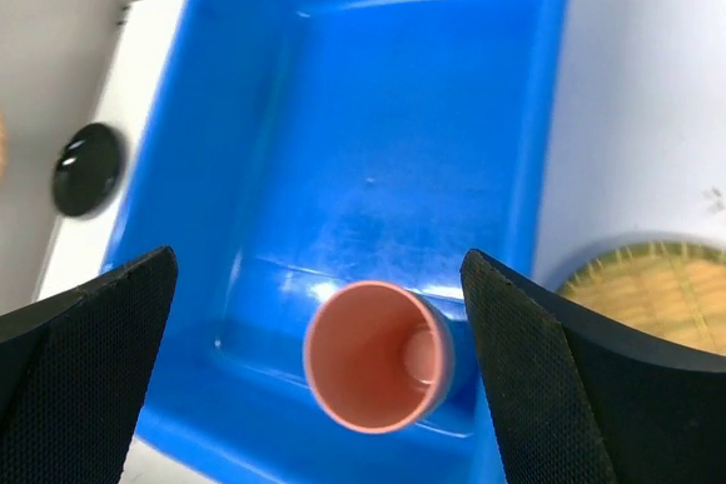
estimated width of the small reddish-pink cup near (379, 345) (centimeters) = 8.9
the small reddish-pink cup near (379, 345) z distance from camera (centimeters) = 38.4
